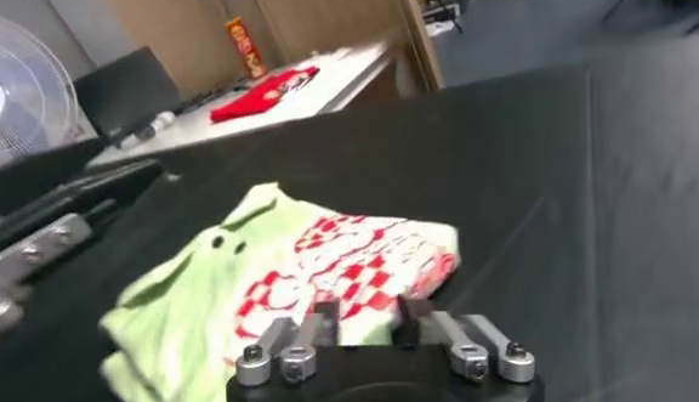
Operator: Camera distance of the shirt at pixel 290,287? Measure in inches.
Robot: 10.6 inches
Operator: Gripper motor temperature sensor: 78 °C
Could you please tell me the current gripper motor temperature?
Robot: The gripper motor temperature is 78 °C.
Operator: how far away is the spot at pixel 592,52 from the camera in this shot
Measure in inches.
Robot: 94.4 inches
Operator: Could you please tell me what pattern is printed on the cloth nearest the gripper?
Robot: Red and white checks
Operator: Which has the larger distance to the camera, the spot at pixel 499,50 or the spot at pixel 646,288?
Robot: The spot at pixel 499,50
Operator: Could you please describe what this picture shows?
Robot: A robot gripper is positioned over a crumpled piece of fabric on a dark surface, with a fan, a white table and a red item in the background.
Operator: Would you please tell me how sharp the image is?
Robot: Somewhat blurry
